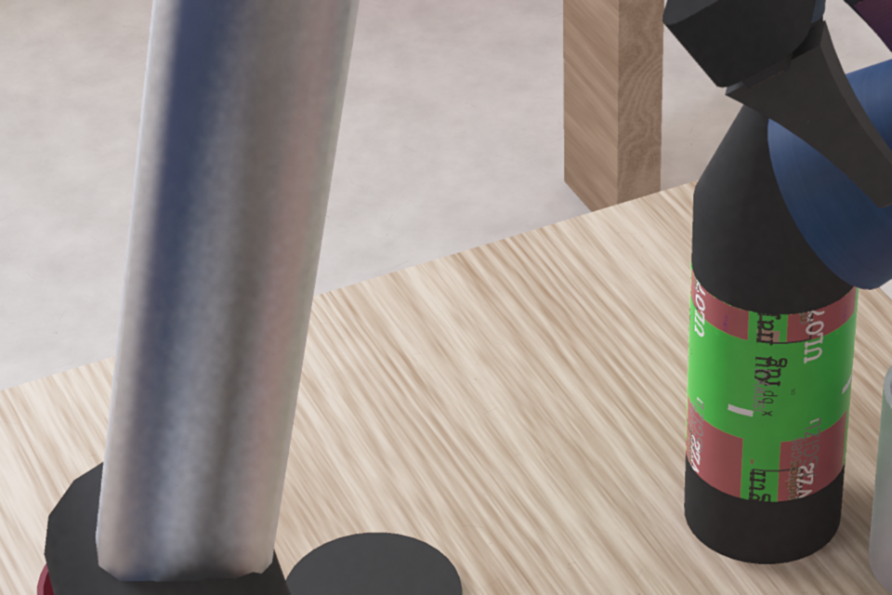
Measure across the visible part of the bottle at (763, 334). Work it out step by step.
True span ~ 7.5 cm
Edge pixels: (688, 332), (855, 337)
Apparent span = sqrt((855 - 688)**2 + (337 - 332)**2) = 167 px
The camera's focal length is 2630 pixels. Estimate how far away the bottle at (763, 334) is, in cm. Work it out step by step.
Distance = focal length * true span / apparent span = 2630 * 7.5 / 167 = 118.1 cm
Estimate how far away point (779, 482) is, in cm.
121.9
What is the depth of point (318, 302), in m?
1.425
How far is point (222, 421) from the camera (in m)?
0.899
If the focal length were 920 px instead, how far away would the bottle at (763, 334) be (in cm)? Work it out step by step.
Distance = focal length * true span / apparent span = 920 * 7.5 / 167 = 41.3 cm
